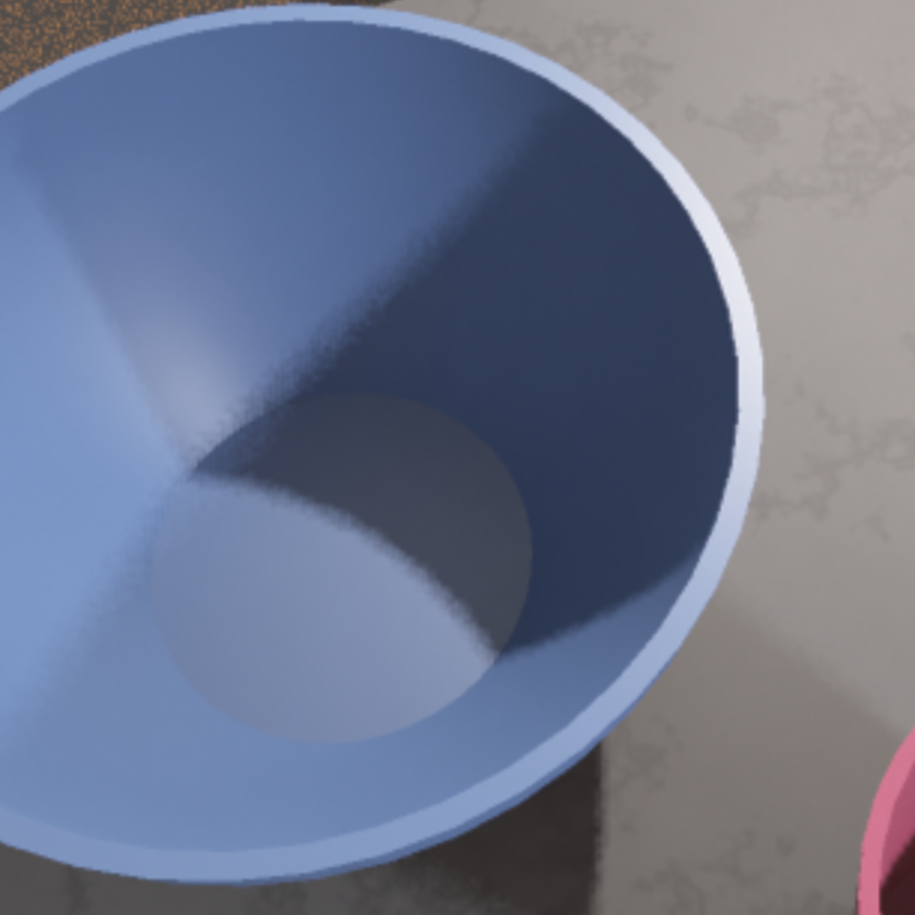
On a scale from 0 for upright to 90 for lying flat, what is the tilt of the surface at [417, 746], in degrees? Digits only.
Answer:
37
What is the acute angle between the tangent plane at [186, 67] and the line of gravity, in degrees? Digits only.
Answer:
7
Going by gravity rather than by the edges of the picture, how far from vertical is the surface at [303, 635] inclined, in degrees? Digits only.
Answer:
90
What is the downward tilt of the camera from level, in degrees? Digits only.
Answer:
62
